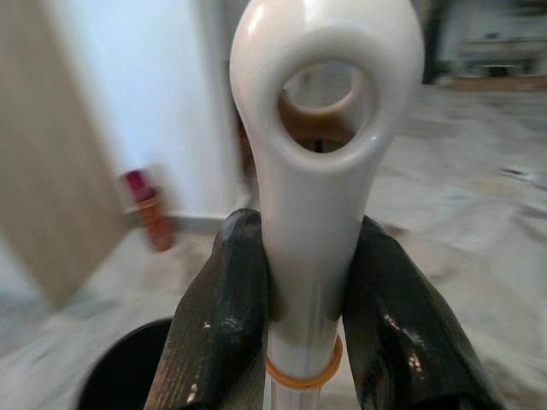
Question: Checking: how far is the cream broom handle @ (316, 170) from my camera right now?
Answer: Its depth is about 5.9 cm.

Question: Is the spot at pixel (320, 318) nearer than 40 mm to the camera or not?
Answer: Nope

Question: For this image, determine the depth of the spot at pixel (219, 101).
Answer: The spot at pixel (219, 101) sits about 103.6 cm away.

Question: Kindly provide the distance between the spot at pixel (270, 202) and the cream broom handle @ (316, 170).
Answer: It comes to 1.3 cm.

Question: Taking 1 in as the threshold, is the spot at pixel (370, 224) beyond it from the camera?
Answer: Yep

